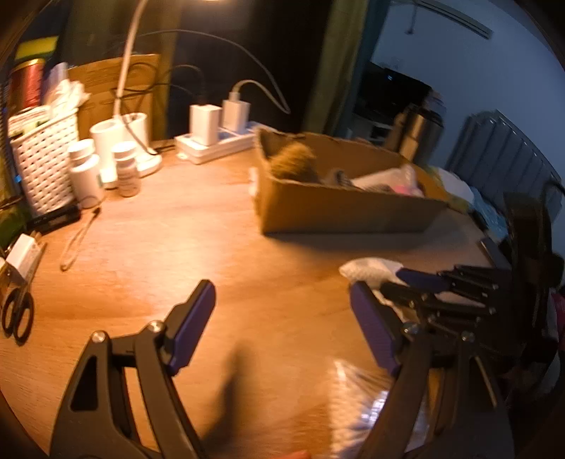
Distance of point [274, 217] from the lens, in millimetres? That's 201 millimetres.
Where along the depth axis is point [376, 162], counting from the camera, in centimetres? 31.5 centimetres, roughly.
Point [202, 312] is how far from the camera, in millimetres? That's 93 millimetres.
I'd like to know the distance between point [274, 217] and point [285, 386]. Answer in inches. Straight line: 5.6 inches.
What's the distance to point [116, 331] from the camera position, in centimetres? Approximately 11.0 centimetres.
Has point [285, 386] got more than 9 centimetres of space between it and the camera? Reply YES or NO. YES.
